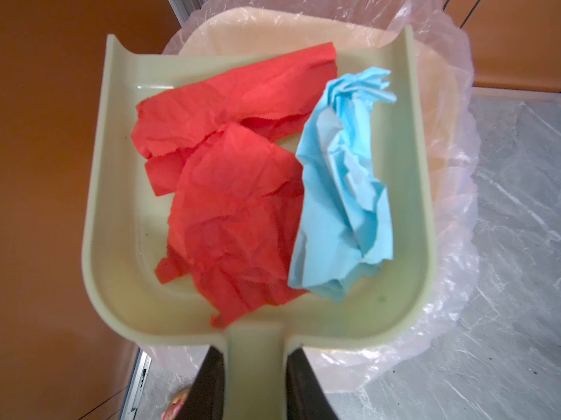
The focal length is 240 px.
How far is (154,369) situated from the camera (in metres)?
0.385

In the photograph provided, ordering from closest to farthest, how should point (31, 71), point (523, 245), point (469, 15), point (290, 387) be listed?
point (290, 387) < point (31, 71) < point (469, 15) < point (523, 245)

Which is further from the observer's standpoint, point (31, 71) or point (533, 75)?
point (533, 75)

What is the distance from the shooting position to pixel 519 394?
349 mm

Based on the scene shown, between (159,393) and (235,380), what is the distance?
0.429 metres

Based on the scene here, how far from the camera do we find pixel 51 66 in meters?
0.202

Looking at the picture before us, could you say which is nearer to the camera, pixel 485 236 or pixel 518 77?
pixel 485 236

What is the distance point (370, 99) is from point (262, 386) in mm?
101

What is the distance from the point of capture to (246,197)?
3.49 inches

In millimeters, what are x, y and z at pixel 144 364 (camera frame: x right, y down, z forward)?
(-237, 251, 389)

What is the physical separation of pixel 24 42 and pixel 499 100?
0.638 metres

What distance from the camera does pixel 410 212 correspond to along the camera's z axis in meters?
0.093

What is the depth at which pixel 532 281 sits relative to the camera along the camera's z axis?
1.228ft

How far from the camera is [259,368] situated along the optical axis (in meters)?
0.073

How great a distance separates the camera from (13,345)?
21.1cm

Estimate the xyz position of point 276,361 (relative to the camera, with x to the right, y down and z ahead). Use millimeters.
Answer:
(-2, 44, 74)

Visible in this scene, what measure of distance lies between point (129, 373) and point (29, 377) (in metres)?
0.194
